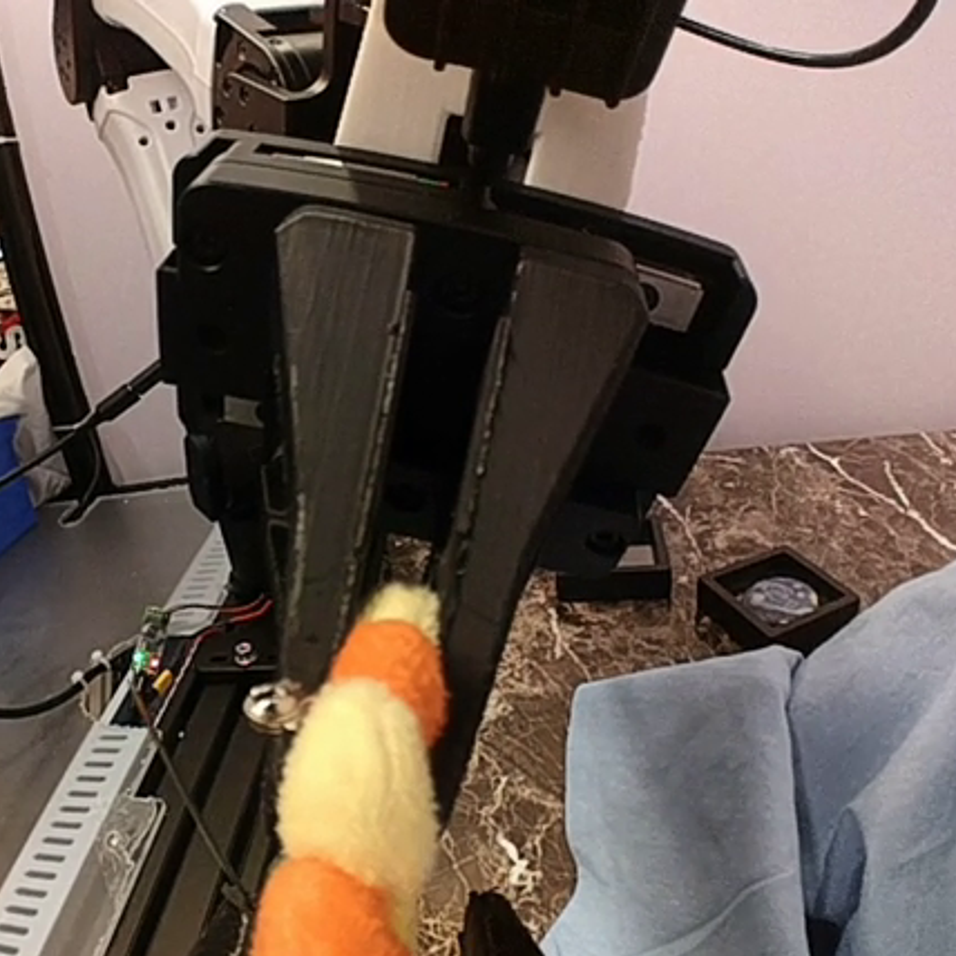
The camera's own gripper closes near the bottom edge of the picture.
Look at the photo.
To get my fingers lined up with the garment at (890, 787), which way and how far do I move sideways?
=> That's 14.4 cm right.
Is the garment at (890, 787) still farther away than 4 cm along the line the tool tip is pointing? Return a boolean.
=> true
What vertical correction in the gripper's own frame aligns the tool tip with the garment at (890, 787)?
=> Move the gripper 4.8 cm down.
